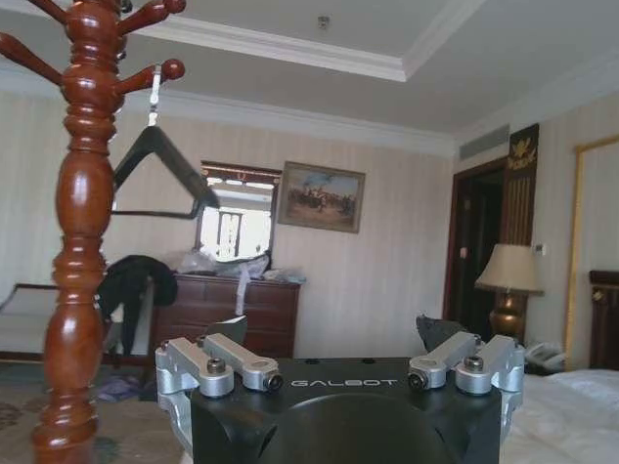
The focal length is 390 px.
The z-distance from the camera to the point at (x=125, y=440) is 215 cm.
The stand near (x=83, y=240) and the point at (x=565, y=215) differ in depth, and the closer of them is the stand near (x=83, y=240).
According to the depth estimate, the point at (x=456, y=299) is 386 cm from the camera.
